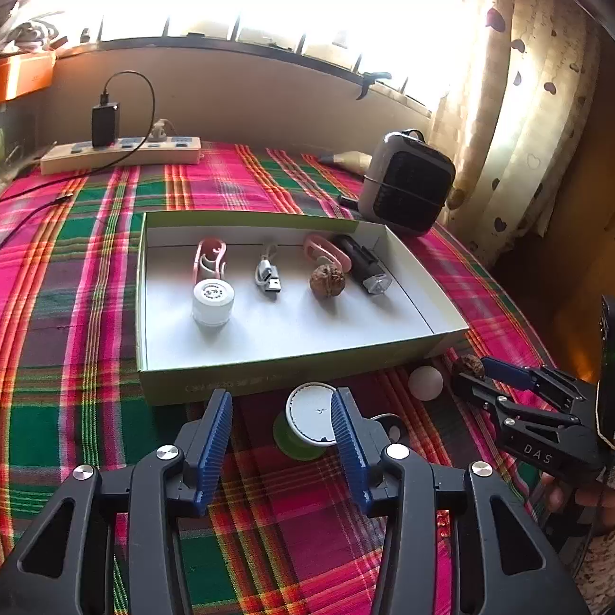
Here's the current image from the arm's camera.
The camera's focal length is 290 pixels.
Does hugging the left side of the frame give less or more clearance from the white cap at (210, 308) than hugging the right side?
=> Less
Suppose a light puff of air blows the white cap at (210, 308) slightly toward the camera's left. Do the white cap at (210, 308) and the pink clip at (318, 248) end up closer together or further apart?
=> Further apart
